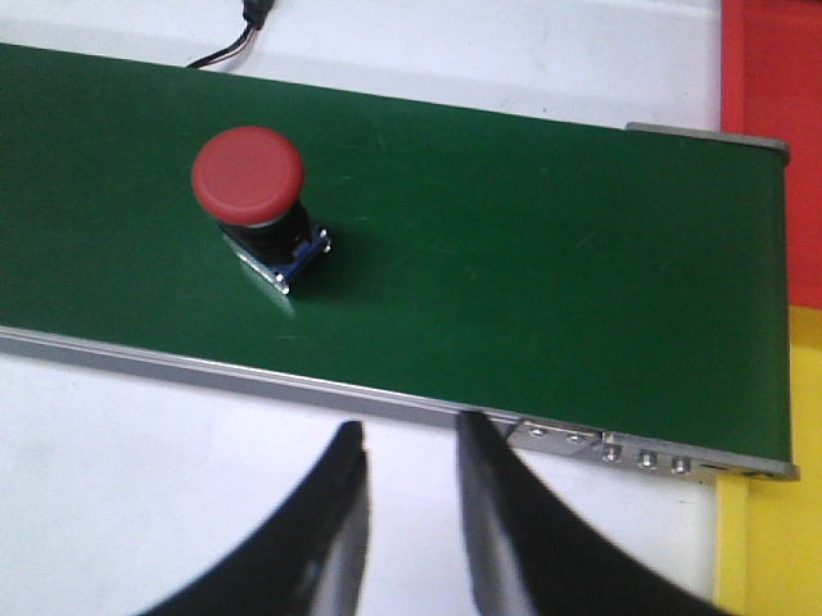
**By how much, and which way, is the red tray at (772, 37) off to the side of the gripper? Say it as you would aloud.**
Twenty-three centimetres right.

**Does the ray from the fingers go within 4 centimetres of the red button?**
No.

**Robot, how far up or down in your own frame do you need to shift to line up with the red tray? Say it as you would aloud.**
Eight centimetres up.

